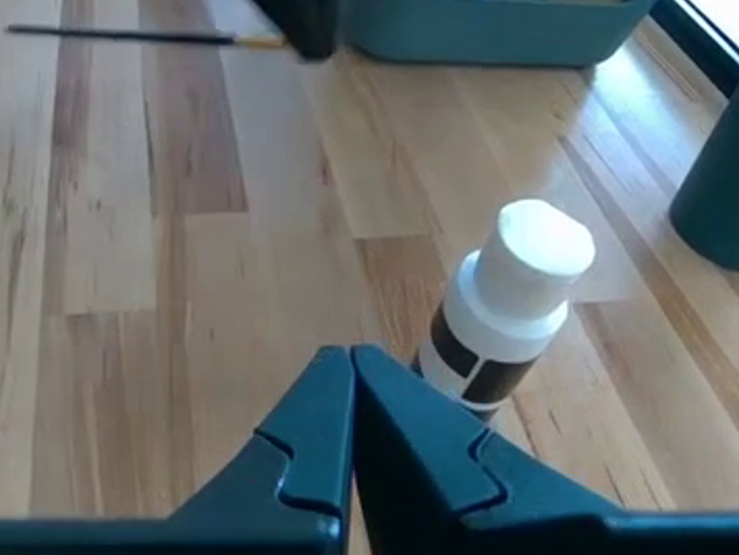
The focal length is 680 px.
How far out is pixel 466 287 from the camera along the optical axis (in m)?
0.200

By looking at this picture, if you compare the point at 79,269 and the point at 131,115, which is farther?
the point at 131,115

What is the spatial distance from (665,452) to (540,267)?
135 mm

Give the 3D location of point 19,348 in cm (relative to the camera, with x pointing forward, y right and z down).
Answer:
(23.5, -12.8, 2.6)

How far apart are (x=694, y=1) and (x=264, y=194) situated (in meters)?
0.368

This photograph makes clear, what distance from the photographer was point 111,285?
0.854 feet

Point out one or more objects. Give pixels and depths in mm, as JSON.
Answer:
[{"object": "small white-capped bottle", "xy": [511, 304], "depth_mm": 190}]

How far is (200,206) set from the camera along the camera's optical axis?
0.975 ft

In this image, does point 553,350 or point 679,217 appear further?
point 679,217

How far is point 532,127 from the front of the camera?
1.274 ft

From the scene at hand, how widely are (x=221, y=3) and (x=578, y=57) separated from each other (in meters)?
0.221

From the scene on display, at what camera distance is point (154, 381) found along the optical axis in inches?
9.43

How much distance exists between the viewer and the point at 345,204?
31.8 cm

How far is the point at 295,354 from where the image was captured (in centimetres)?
26.1

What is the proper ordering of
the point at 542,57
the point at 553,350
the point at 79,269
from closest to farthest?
the point at 79,269 → the point at 553,350 → the point at 542,57

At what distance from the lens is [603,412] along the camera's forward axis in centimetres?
27.7

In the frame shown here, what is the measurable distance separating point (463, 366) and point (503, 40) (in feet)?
0.825

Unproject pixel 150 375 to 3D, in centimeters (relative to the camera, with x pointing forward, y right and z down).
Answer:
(24.1, -8.0, 3.6)
